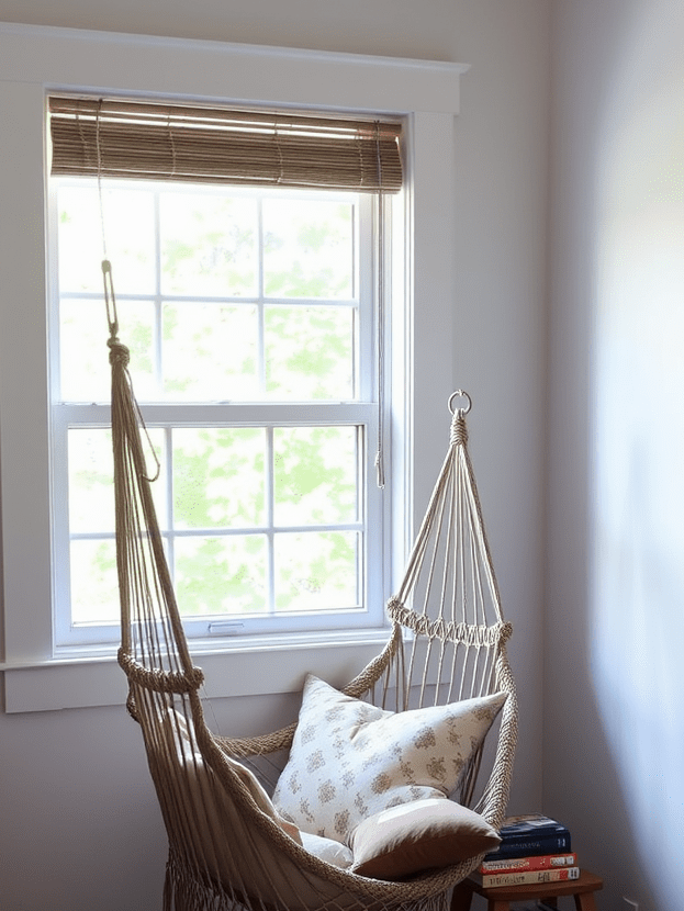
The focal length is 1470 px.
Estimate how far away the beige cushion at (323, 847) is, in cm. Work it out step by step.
Opposite edges: (300, 841), (353, 860)
Physical span ≈ 10.7 cm
Span in the image = sqrt((353 - 300)^2 + (860 - 841)^2) = 56 px
Distance = focal length * physical span / span in the image = 1470 * 10.7 / 56 = 280.9 cm
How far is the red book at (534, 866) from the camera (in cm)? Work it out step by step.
Opposite edges: (479, 871), (576, 859)
Physical span ≈ 19.9 cm
Span in the image = sqrt((576 - 479)^2 + (871 - 859)^2) = 98 px
Distance = focal length * physical span / span in the image = 1470 * 19.9 / 98 = 298.5 cm
